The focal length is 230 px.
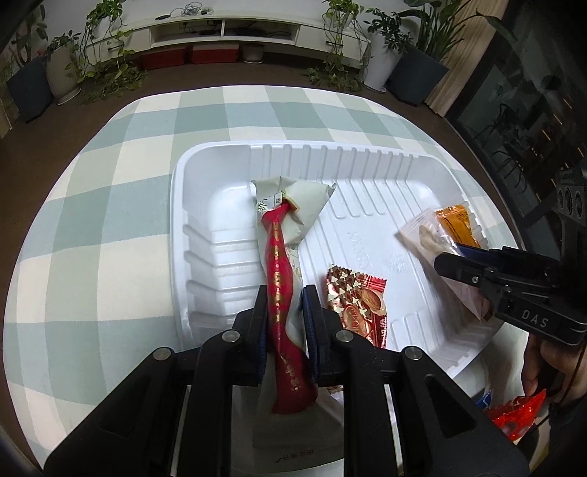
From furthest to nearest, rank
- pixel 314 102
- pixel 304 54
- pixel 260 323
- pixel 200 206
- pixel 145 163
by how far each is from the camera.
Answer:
1. pixel 304 54
2. pixel 314 102
3. pixel 145 163
4. pixel 200 206
5. pixel 260 323

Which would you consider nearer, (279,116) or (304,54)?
(279,116)

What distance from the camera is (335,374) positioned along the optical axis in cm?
6.2

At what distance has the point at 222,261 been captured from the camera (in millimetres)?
138

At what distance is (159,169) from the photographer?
0.517ft

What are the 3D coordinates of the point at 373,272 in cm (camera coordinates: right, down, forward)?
(6.4, 2.7, 15.6)

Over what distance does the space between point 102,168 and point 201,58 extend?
1634 millimetres

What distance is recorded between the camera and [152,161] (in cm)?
16.0

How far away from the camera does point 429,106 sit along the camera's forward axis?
1.701m

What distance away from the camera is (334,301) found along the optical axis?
123mm

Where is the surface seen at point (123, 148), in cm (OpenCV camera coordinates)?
(-15.3, -8.1, 16.0)

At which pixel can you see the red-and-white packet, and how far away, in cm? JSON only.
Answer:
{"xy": [280, 252], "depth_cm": 9.7}

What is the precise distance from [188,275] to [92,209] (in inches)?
4.51

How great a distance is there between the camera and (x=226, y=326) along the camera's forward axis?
4.58 inches

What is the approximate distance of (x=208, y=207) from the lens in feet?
0.485

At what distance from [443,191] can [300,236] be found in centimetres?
20.2

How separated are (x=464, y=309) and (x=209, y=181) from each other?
0.808 ft

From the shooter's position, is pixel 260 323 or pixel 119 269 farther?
pixel 119 269
